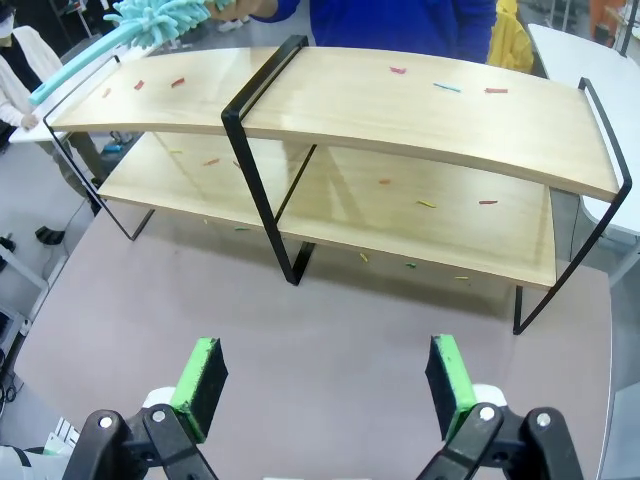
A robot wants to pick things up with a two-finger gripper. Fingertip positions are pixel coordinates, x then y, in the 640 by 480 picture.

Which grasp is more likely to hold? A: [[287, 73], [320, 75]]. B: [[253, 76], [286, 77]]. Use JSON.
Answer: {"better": "B", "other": "misses"}

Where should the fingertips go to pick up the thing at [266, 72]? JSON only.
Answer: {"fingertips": [[238, 88], [302, 63]]}

